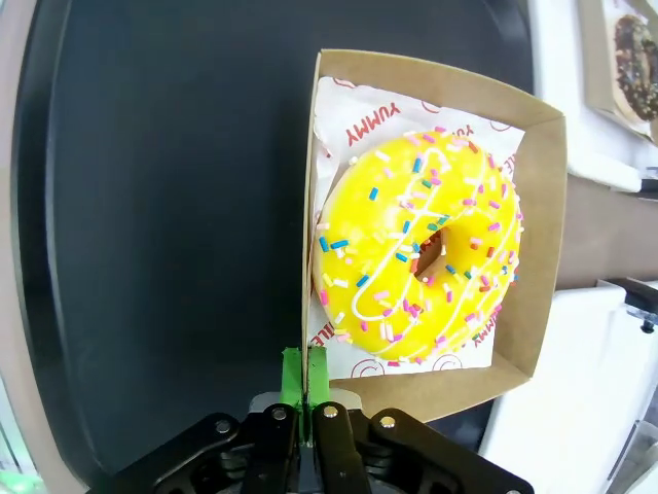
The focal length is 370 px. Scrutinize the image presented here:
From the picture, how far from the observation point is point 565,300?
20.4cm

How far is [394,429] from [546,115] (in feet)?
0.46

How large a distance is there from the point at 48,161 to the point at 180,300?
9.3 centimetres

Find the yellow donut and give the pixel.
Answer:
(416, 257)

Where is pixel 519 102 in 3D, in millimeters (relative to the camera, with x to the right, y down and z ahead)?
(77, -62, 128)

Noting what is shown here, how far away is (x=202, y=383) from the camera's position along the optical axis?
0.17 m

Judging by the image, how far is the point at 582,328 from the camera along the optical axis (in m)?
0.24

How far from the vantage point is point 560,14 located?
190mm

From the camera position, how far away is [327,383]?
11.3 cm

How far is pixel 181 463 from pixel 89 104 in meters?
0.15

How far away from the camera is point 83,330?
5.93 inches

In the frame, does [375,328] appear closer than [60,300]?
Yes

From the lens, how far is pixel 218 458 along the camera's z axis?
84 millimetres

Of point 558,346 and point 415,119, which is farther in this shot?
point 558,346

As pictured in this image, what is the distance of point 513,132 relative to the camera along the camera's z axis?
0.481ft

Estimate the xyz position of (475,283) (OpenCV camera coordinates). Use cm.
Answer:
(5.2, 1.0, 12.6)

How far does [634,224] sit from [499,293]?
25.8 centimetres
